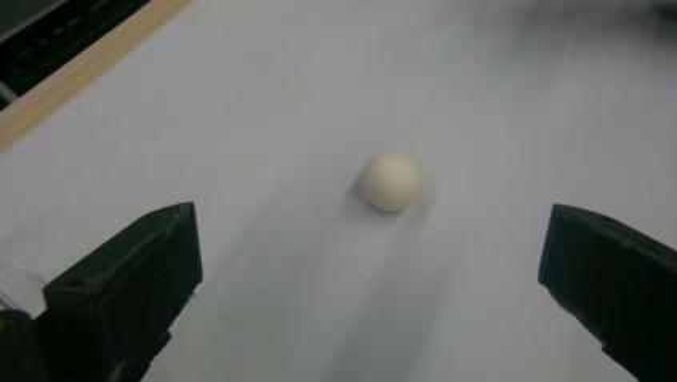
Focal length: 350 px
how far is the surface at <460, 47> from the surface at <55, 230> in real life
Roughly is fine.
38 cm
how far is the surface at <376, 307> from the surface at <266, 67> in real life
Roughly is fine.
25 cm
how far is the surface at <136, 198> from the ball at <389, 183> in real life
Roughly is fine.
20 cm
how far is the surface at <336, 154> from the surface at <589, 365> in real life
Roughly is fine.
20 cm
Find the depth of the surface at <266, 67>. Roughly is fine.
34 cm
